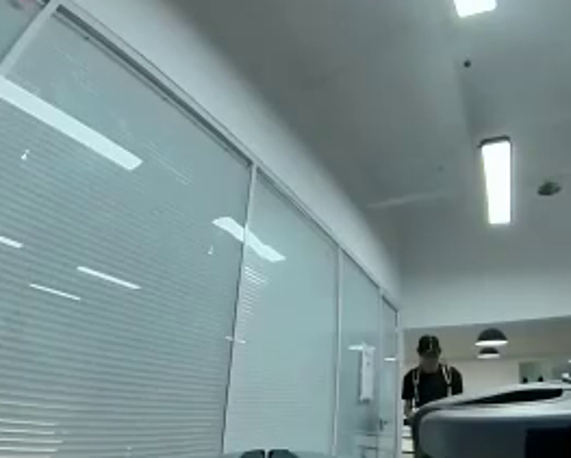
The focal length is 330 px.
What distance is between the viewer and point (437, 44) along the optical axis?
7.424ft

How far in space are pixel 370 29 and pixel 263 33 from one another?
2.437ft

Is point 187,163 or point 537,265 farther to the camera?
point 537,265

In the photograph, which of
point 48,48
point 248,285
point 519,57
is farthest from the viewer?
point 519,57

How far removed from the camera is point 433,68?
243.6cm

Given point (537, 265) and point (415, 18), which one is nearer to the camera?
point (415, 18)

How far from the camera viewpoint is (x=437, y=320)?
12.497 feet

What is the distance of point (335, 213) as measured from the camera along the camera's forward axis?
265.6 centimetres

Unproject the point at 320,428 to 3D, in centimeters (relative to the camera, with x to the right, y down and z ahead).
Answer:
(24.1, 127.3, 184.7)

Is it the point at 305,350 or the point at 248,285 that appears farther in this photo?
the point at 305,350

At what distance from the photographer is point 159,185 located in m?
1.214

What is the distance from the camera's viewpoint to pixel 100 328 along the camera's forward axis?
2.876 feet

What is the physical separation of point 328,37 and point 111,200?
79.79 inches

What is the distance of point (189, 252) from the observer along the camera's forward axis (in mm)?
1274

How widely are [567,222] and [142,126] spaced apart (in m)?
4.760

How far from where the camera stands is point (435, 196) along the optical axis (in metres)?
3.722

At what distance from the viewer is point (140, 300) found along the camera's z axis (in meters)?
1.026

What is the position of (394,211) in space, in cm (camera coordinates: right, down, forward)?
(134.8, -23.8, 405.0)

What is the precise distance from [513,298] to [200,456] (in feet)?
13.128

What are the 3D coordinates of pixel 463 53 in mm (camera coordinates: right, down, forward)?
(1343, -1379, 2294)

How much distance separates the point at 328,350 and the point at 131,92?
1880 mm

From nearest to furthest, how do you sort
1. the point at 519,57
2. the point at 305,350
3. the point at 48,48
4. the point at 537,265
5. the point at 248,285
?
the point at 48,48, the point at 248,285, the point at 305,350, the point at 519,57, the point at 537,265

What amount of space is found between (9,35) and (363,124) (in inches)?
105.46
